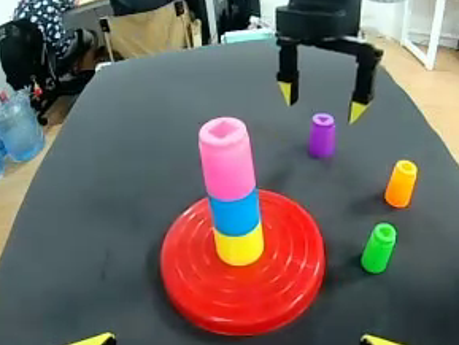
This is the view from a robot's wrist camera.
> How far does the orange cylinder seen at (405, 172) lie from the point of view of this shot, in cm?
The orange cylinder seen at (405, 172) sits about 34.5 centimetres away.
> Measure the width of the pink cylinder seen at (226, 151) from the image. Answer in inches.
Just about 1.4 inches.
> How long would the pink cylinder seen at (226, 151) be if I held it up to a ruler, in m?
I'd say 0.064 metres.
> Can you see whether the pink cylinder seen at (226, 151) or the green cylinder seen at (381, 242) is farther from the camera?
The green cylinder is farther.
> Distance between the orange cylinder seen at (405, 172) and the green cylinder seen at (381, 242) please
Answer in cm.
About 10.6 centimetres, straight-line.
